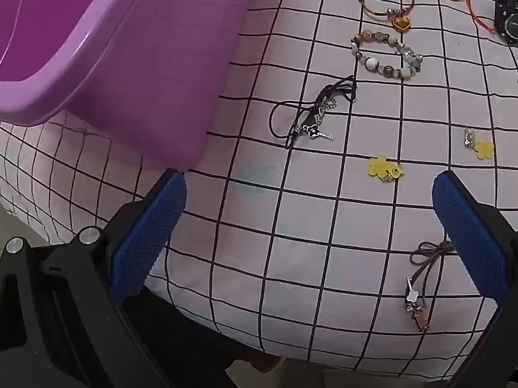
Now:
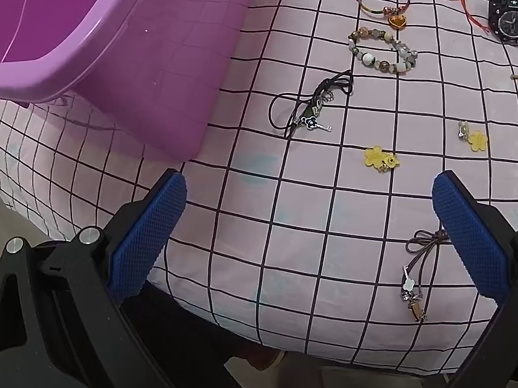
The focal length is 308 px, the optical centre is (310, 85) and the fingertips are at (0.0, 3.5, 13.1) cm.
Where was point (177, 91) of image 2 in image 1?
[174, 101]
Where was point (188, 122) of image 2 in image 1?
[187, 131]
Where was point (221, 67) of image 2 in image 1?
[221, 73]
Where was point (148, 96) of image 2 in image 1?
[145, 104]
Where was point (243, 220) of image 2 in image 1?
[245, 231]
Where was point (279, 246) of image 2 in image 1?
[281, 257]
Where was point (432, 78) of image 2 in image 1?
[437, 83]
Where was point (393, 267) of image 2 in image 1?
[396, 278]
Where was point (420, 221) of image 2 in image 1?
[425, 232]
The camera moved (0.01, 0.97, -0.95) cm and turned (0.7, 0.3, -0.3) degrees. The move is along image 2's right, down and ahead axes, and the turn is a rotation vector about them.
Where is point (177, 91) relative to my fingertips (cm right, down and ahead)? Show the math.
Match in image 1: (174, 101)
Lens distortion: too large to triangulate
Estimated depth ≈ 21.0 cm
Right of the camera ≈ -9.7 cm
Down from the camera ≈ 0.4 cm
From the fingertips = (right, down, depth) − fingertips = (-9.7, 0.4, 21.0) − (0.0, 3.5, 13.1) = (-9.7, -3.1, 7.9) cm
Would closing now pinch that exact spot? no
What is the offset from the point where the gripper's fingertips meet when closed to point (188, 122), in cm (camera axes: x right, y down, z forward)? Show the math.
Match in image 1: (187, 131)
Lens distortion: too large to triangulate
Estimated depth ≈ 23.9 cm
Right of the camera ≈ -10.0 cm
Down from the camera ≈ 3.1 cm
From the fingertips = (right, down, depth) − fingertips = (-10.0, 3.1, 23.9) − (0.0, 3.5, 13.1) = (-10.0, -0.4, 10.8) cm
Would closing now pinch that exact spot? no
